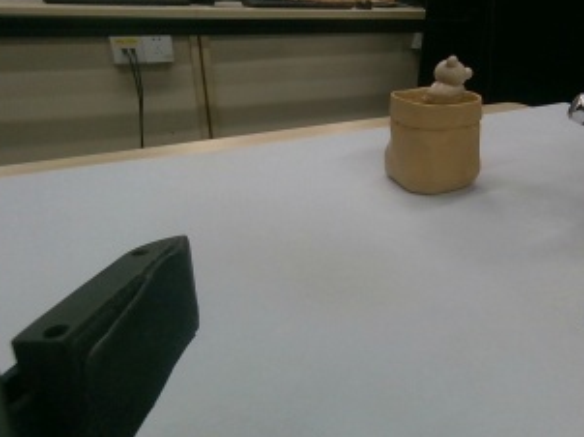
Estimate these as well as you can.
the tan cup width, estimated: 7.3 centimetres
